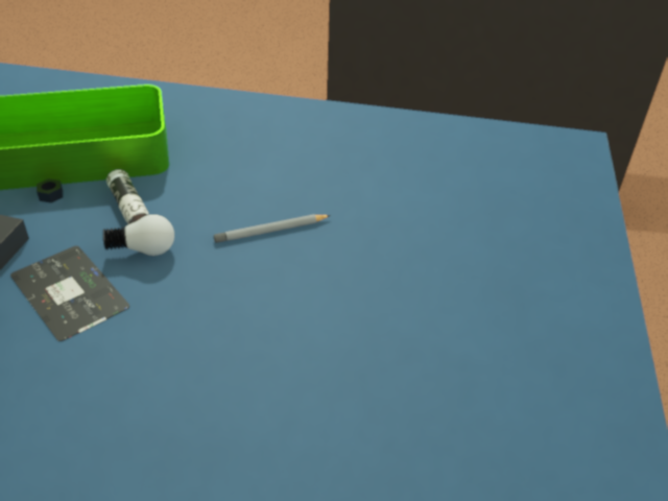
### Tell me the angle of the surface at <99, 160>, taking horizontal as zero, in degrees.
90 deg.

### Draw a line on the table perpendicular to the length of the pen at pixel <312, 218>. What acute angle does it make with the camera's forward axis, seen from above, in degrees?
20 deg.

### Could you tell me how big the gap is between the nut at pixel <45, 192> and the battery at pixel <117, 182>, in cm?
4 cm.

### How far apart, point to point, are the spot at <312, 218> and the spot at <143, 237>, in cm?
14 cm.

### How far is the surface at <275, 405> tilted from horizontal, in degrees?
0 deg.

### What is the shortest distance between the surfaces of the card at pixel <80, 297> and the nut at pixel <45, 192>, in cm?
6 cm.

